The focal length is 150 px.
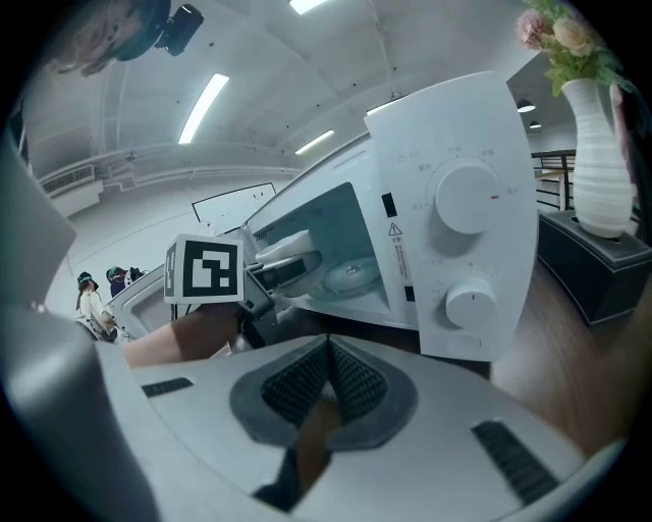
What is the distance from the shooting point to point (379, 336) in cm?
22.3

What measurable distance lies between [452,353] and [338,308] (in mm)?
190

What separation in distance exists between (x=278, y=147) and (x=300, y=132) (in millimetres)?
869

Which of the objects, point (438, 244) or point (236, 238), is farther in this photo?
point (236, 238)

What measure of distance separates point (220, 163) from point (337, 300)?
4.210m

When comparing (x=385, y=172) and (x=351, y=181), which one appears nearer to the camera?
(x=385, y=172)

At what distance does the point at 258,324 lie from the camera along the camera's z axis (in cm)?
16.8

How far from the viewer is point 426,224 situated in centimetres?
9.6

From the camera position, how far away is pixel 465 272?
0.090 m

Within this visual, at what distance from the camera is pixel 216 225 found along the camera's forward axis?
1619mm

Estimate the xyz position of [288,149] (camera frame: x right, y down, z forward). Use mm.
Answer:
(-1385, -3859, 4576)

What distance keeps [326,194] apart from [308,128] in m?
5.641

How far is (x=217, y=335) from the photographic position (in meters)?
0.147

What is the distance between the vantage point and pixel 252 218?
0.303 metres

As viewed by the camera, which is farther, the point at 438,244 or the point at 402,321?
the point at 402,321

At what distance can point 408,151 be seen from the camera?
81 mm

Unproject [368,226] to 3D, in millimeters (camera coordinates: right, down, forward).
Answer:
(43, -36, 161)

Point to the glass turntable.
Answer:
(346, 275)
